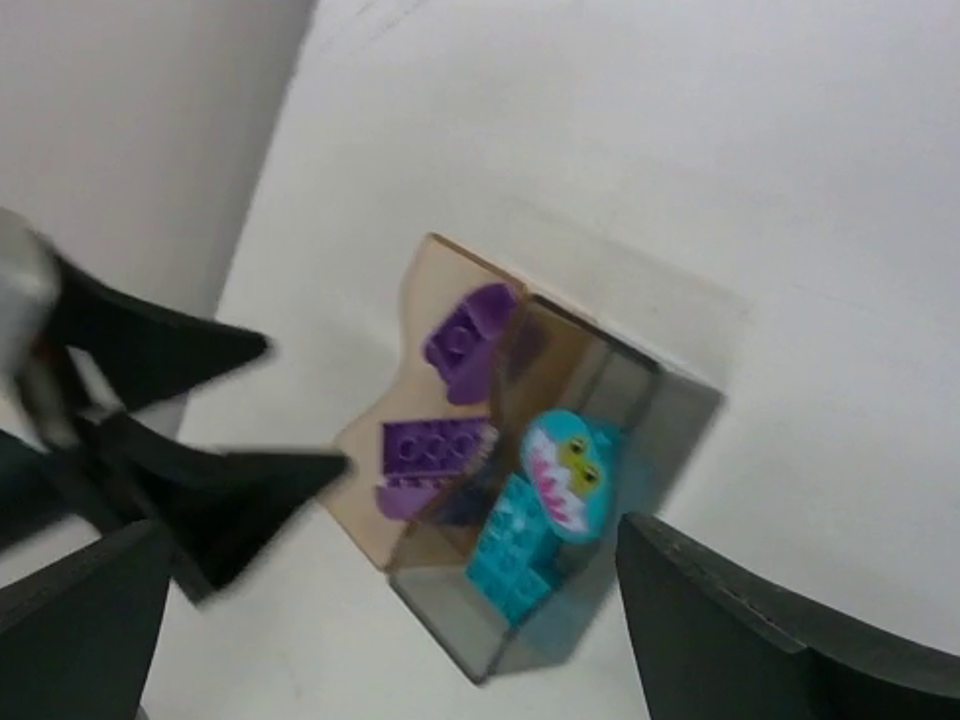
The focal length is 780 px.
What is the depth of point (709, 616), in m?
0.10
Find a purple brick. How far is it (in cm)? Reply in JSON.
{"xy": [418, 447], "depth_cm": 42.9}
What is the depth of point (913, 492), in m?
0.28
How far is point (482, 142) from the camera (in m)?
0.46
